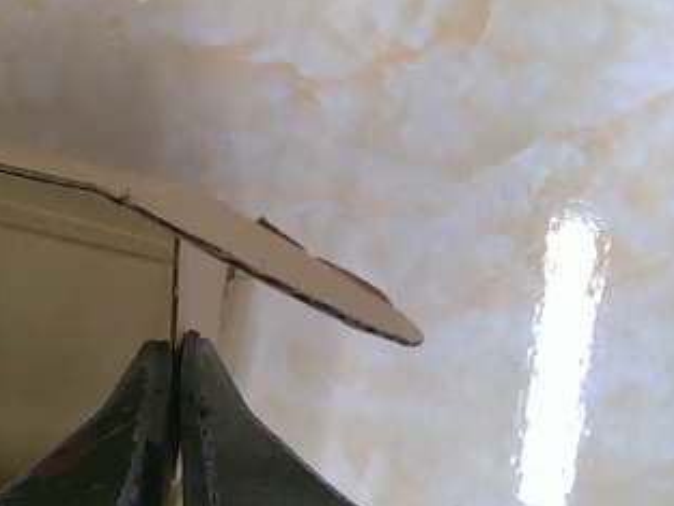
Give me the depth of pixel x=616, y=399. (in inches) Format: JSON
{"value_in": 10.6}

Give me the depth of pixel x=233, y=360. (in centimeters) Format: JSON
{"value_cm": 26.6}

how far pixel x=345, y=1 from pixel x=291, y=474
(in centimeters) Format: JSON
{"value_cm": 19.8}

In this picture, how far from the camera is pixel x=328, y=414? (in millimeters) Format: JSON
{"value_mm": 268}

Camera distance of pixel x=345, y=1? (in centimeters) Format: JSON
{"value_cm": 26.0}

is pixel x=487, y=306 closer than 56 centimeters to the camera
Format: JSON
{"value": true}

